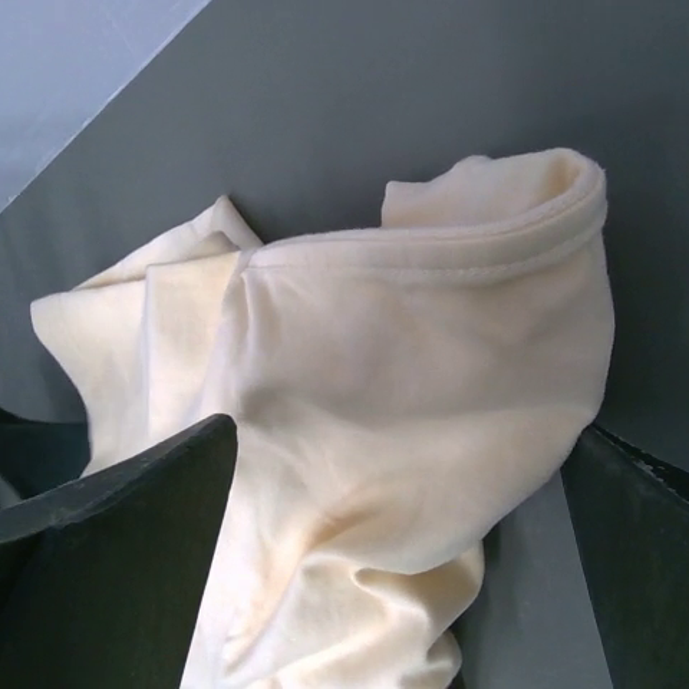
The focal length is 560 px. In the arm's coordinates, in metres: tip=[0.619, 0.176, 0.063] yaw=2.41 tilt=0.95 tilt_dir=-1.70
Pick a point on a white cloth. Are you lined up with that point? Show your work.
White cloth: pixel (408, 366)
Where the gripper would land if it went straight down: (396, 425)
Offset right in the image ≈ 0.016 m
Offset up in the image ≈ 0.020 m
Image right, in the arm's axes = (cos(yaw), sin(yaw)) = (cos(2.41), sin(2.41)) = (-0.744, 0.668)
Image up, in the arm's axes = (-sin(yaw), cos(yaw)) = (-0.668, -0.744)
Move = offset right × image right + offset up × image up = 0.016 × (-0.744, 0.668) + 0.020 × (-0.668, -0.744) = (-0.025, -0.004) m
Target = tip + move = (0.619, 0.176) + (-0.025, -0.004) = (0.594, 0.172) m
Distance to move = √((-0.025)² + (-0.004)²) = 0.025 m
Lined up (within 0.02 m)? 0.025 ≥ 0.02, so no
